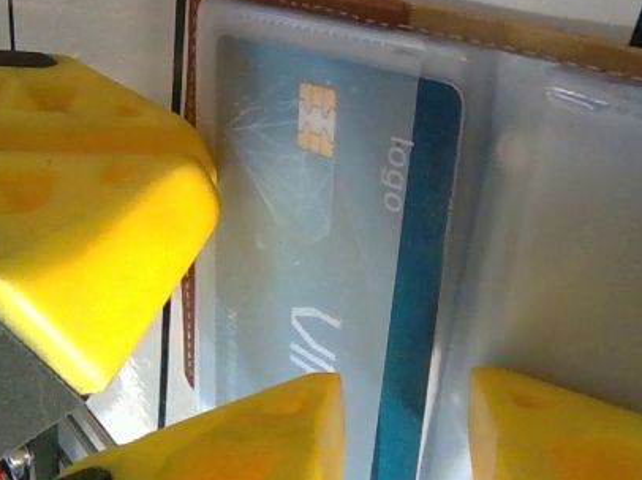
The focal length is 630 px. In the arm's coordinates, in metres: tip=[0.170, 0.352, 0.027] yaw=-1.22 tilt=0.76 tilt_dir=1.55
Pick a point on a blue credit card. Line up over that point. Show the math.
Blue credit card: pixel (339, 149)
Going straight down, the gripper lands at: (429, 386)
Offset right in the picture ~ -0.017 m
Offset up in the picture ~ 0.036 m
Picture right, in the arm's axes = (cos(yaw), sin(yaw)) = (cos(-1.22), sin(-1.22)) = (0.344, -0.939)
Picture up, in the arm's axes = (-sin(yaw), cos(yaw)) = (0.939, 0.344)
Move = offset right * picture right + offset up * picture up = -0.017 * (0.344, -0.939) + 0.036 * (0.939, 0.344) = (0.028, 0.028) m
New position = tip + move = (0.170, 0.352) + (0.028, 0.028) = (0.198, 0.380) m
Length of the move = sqrt(0.028**2 + 0.028**2) = 0.040 m
Lined up before moving (within 0.02 m)? 0.040 >= 0.02, so no
